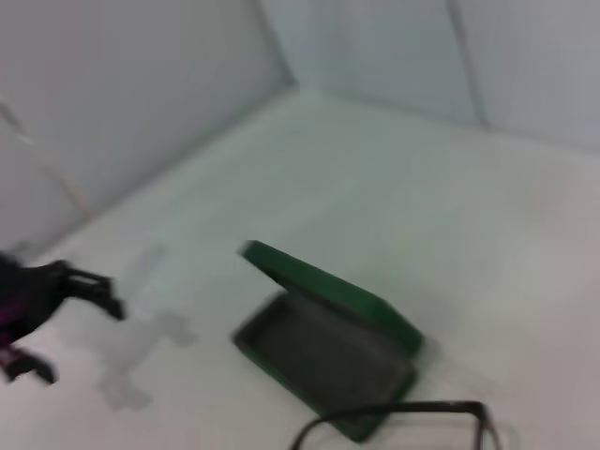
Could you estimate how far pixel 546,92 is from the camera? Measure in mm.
517 mm

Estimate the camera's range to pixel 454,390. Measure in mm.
385 mm

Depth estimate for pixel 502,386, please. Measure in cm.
37.2 cm

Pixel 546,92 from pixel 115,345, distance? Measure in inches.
19.1 in

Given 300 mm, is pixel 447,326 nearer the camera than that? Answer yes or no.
no

